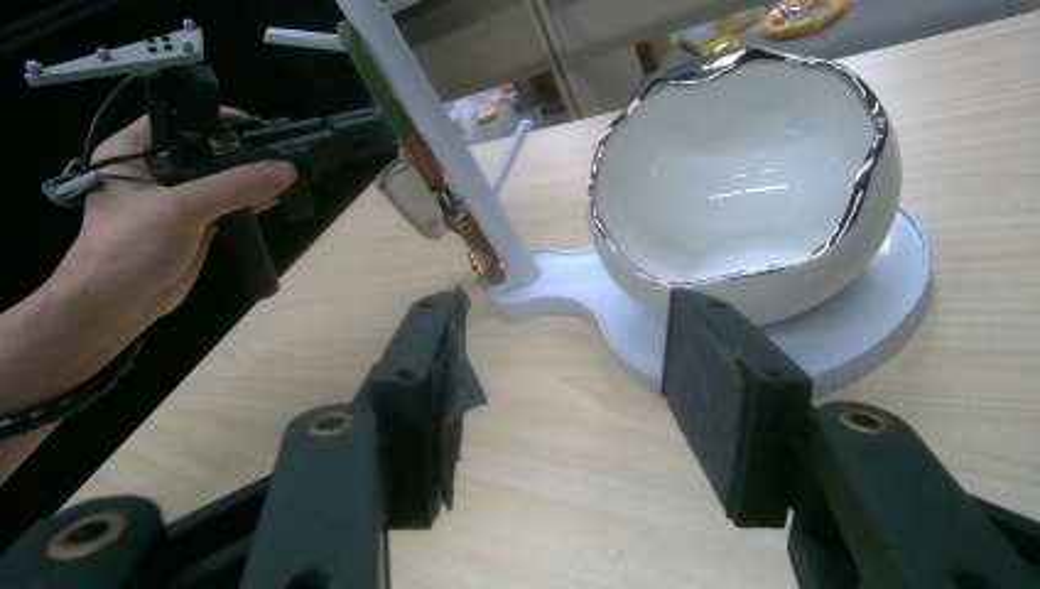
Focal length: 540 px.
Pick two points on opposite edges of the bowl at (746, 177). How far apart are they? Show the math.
True size ≈ 12.9 cm
Edge pixels: (589, 186), (898, 186)
Size in pixels = 898 − 589 = 309 px
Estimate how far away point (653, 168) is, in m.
0.280
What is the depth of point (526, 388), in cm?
31.9
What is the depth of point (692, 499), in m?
0.227
